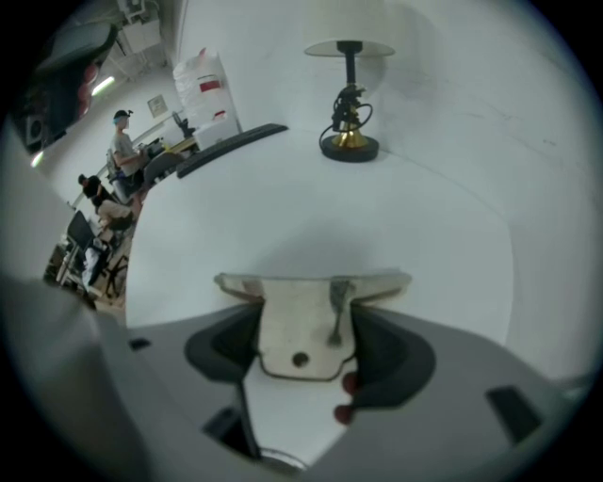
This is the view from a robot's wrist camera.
Operator: What's the z-distance of the white table at (311,217) from the camera? Answer in cm.
Robot: 18.5cm.
Operator: How far do you reckon the spot at pixel (404,299) is from the spot at pixel (259,249)? Answer in cm.
Robot: 16.3cm.
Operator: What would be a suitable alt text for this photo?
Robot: A fisheye view from a gripper over a white table with a lamp at the far edge and people working in the background.
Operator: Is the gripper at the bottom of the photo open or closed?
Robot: The gripper's jaws look closed or nearly closed.
Operator: From the spot at pixel (331,271), how far is the white table at (311,217)? Answer in cm.
Robot: 7.8cm.
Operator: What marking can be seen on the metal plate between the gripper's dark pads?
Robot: A dark round spot
Operator: Does the spot at pixel (259,249) lie beyond 11cm of the camera? (Y/N)
Robot: Y.
